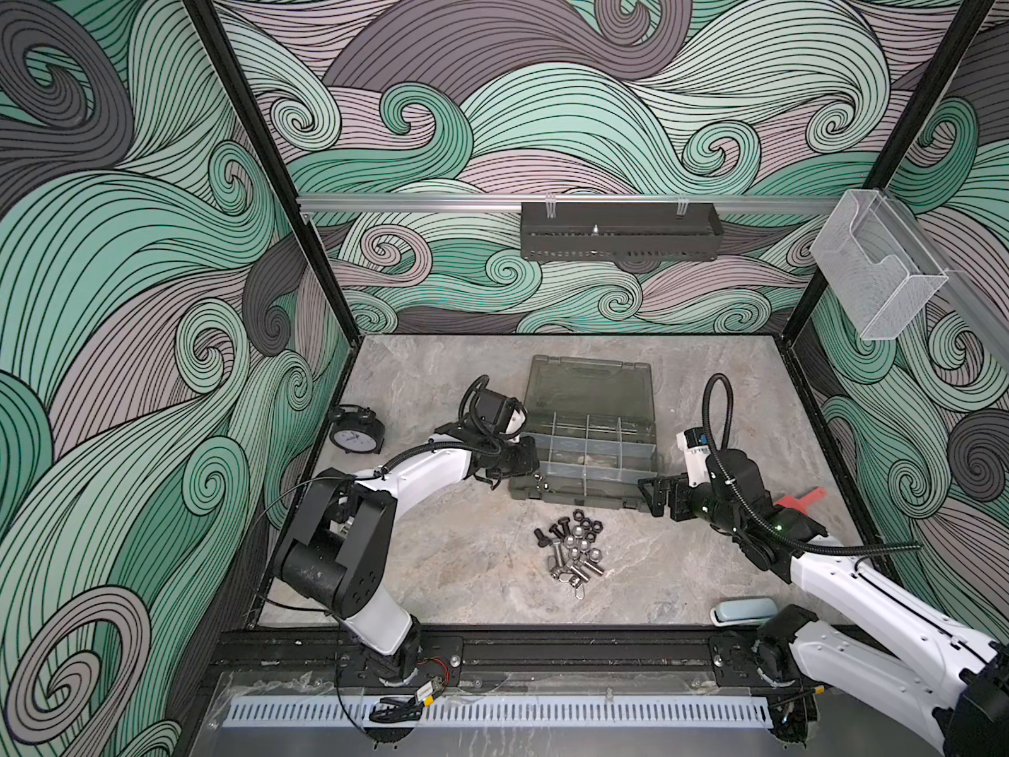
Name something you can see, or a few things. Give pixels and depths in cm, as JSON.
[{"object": "pale blue rectangular case", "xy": [731, 611], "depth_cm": 76.3}, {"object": "black alarm clock", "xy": [356, 429], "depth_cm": 94.6}, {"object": "black base rail", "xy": [448, 660], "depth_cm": 74.7}, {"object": "white slotted cable duct", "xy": [622, 711], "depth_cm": 71.3}]
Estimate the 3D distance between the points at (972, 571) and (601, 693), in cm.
63.3
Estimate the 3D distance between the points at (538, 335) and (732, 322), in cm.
53.0
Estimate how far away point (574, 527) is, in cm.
89.3
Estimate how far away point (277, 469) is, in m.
0.943
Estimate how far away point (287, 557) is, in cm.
46.9
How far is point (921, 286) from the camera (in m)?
0.771
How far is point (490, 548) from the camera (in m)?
0.872
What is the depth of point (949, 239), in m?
0.780
